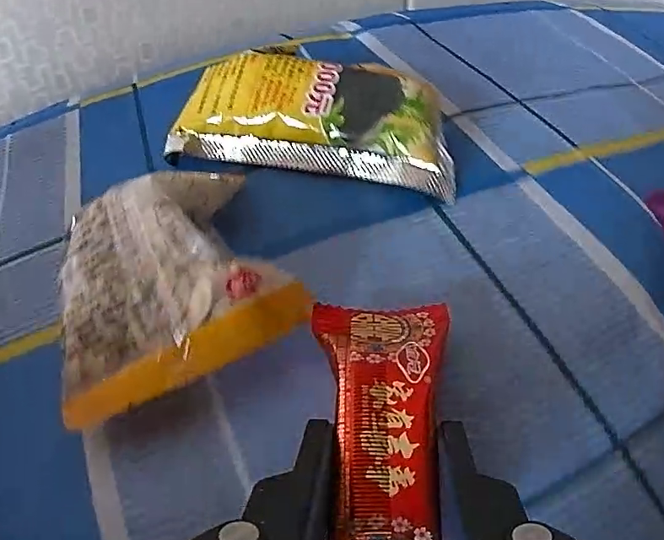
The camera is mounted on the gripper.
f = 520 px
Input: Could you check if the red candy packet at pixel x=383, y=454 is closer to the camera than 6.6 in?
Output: yes
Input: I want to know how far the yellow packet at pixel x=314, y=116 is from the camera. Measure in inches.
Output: Around 7.5 in.
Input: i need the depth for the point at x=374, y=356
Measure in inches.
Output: Around 4.7 in.
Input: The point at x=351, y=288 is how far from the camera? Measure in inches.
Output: I'd say 6.3 in.
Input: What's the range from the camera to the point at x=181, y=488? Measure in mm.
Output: The point at x=181, y=488 sits about 120 mm away.
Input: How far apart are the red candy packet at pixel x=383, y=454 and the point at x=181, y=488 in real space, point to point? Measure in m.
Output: Looks like 0.054 m.
